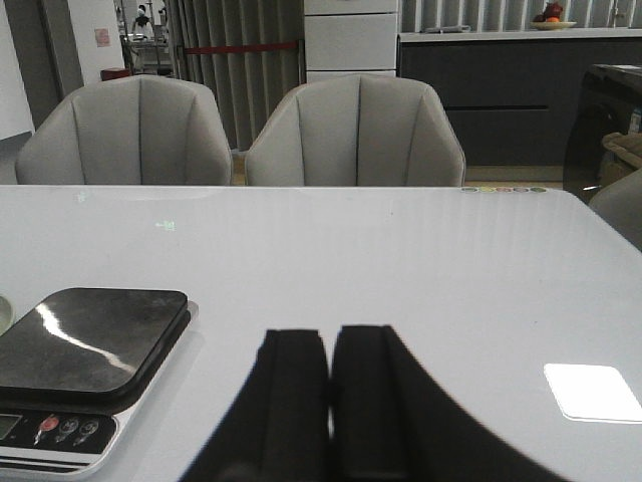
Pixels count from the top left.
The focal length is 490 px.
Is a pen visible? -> No
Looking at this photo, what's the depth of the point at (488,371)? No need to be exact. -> Around 16 inches
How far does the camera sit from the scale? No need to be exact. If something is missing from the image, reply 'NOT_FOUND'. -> Around 15 inches
